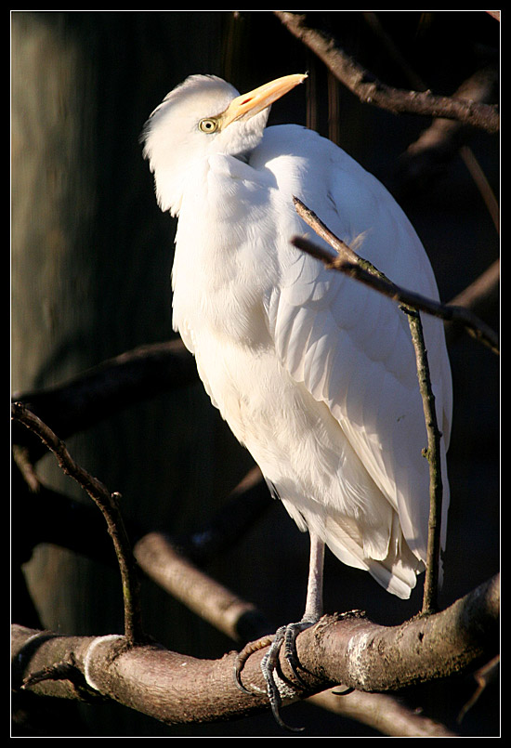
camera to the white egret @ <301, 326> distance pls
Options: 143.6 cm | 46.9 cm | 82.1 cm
82.1 cm
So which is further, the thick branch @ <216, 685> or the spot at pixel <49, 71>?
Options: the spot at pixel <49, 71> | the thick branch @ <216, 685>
the spot at pixel <49, 71>
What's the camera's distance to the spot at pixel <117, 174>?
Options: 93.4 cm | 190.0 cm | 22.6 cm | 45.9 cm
93.4 cm
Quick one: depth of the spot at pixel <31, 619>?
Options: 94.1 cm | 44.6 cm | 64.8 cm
94.1 cm
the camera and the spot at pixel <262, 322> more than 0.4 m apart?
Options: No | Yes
Yes
